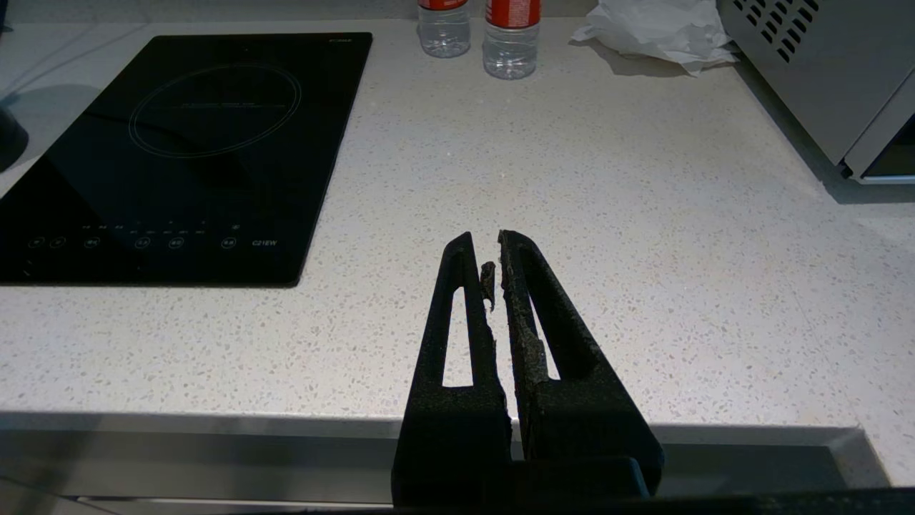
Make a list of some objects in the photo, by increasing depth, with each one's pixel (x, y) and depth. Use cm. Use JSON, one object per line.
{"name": "black induction cooktop", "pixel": [208, 160], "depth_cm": 46.2}
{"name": "black round object", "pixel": [13, 138], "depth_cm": 47.6}
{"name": "clear plastic bottle", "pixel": [512, 33], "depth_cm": 51.3}
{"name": "white plastic bag", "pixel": [690, 34], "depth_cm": 54.2}
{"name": "clear plastic bottle", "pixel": [444, 29], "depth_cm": 56.4}

